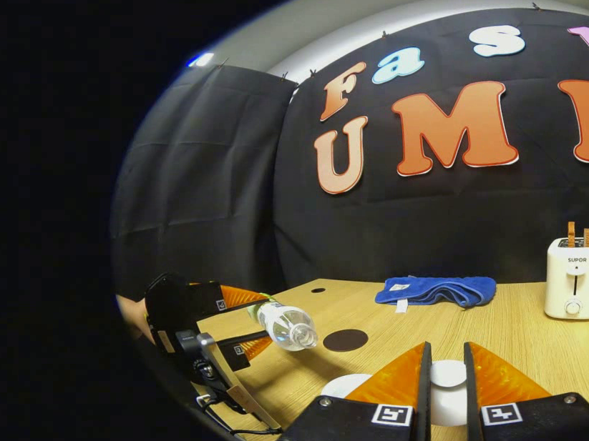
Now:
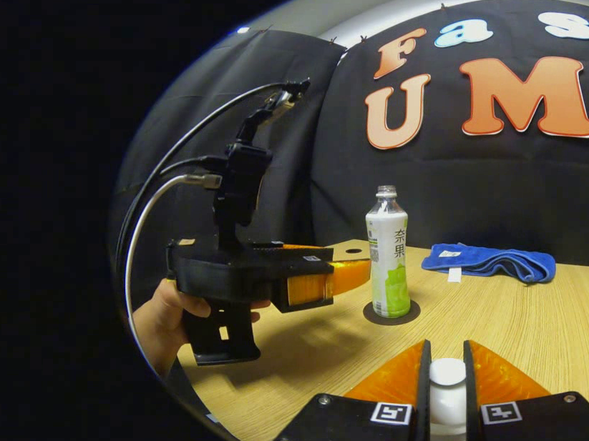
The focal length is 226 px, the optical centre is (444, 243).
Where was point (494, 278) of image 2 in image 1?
[437, 305]
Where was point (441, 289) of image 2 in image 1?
[388, 320]
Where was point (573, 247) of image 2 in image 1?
[512, 268]
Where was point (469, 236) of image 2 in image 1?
[417, 269]
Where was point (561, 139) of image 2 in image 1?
[486, 169]
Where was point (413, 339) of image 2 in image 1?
[360, 362]
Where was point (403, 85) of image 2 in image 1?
[345, 128]
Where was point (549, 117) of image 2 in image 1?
[473, 149]
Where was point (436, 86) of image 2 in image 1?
[374, 127]
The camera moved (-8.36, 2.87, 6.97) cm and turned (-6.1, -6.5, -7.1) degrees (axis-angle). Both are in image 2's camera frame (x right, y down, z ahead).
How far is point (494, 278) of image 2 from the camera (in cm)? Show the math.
Match in image 1: (437, 305)
Lens distortion: too large to triangulate
Depth by eye ≈ 48.7 cm
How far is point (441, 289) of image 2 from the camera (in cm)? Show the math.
Match in image 1: (388, 320)
Lens distortion: too large to triangulate
Depth by eye ≈ 42.6 cm
